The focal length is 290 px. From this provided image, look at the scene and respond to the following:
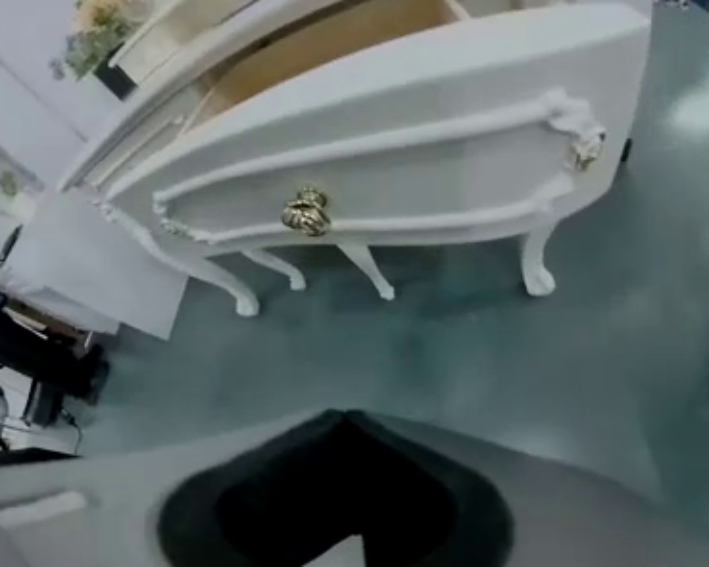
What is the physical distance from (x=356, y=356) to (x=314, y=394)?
187 millimetres

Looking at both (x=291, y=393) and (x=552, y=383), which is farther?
(x=291, y=393)

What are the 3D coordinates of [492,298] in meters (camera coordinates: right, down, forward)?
(0.405, 0.047, 0.809)

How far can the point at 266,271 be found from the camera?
120.0 centimetres

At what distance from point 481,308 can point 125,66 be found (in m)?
1.170

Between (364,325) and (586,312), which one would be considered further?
(364,325)

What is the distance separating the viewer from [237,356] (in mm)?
1080

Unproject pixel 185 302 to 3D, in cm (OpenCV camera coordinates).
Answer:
(-85.5, 10.4, 134.3)

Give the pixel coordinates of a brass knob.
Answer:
(304, 210)

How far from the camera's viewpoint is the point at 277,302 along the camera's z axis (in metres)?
1.108

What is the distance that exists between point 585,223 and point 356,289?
77.7 centimetres

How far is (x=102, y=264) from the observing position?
99.5 centimetres

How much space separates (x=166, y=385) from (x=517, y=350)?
1419 mm

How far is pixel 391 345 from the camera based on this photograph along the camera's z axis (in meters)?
0.874

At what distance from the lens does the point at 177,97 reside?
333 millimetres

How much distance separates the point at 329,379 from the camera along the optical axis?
901 millimetres

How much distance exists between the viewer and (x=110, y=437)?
1199mm
